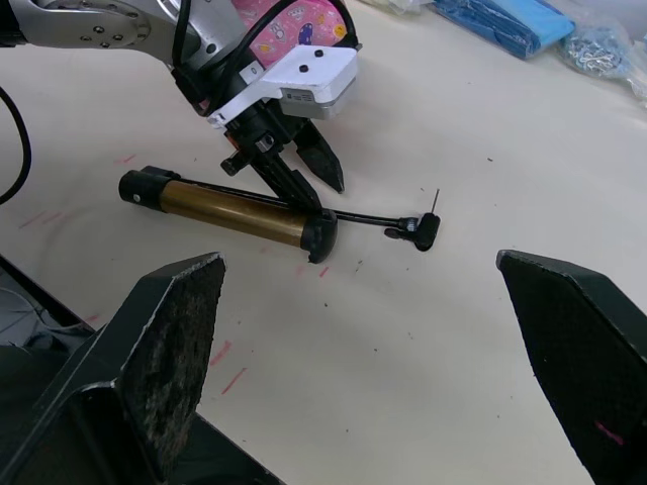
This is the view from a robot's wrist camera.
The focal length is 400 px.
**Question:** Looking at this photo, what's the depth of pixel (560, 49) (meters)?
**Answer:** About 0.550 meters.

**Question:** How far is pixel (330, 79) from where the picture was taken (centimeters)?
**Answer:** It's roughly 23.1 centimeters from the lens.

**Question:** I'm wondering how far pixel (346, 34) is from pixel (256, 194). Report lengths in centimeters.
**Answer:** Approximately 15.9 centimeters.

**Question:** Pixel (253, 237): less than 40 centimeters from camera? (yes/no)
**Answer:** Yes

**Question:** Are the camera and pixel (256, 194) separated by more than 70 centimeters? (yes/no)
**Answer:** No

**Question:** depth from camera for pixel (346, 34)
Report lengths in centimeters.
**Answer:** Roughly 34.0 centimeters.

